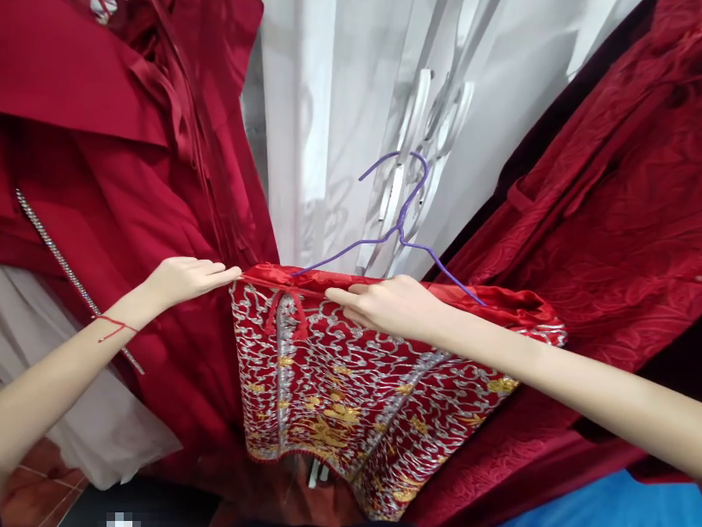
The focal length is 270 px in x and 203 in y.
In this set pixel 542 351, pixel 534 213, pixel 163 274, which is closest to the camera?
pixel 542 351

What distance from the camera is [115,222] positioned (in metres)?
0.33

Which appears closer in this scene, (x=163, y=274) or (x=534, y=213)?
(x=163, y=274)

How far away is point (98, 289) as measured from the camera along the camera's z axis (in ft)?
1.16

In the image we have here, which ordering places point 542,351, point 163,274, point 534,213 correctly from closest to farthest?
point 542,351 < point 163,274 < point 534,213

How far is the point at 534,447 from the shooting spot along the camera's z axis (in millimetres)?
383

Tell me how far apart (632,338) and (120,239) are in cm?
61.3

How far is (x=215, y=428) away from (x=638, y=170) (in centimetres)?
107.6

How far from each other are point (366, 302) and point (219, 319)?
0.41 metres

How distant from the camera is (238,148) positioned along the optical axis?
0.44m

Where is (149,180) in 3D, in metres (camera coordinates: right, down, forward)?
(-0.250, -0.138, 0.307)

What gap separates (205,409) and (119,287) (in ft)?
1.81

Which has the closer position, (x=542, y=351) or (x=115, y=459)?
(x=542, y=351)

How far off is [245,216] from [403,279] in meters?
0.35

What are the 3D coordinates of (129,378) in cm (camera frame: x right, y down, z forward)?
(-51.5, 35.8, 51.4)

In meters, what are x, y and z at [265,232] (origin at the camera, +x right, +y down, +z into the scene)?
(-0.187, -0.089, 0.571)

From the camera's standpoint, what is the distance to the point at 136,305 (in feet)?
0.89

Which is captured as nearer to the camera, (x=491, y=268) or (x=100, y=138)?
(x=100, y=138)

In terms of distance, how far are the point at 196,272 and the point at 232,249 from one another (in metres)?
0.20

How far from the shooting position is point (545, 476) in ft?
1.40

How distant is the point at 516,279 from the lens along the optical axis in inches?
16.04

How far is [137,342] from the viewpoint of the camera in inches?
17.68

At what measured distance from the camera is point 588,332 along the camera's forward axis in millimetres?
331
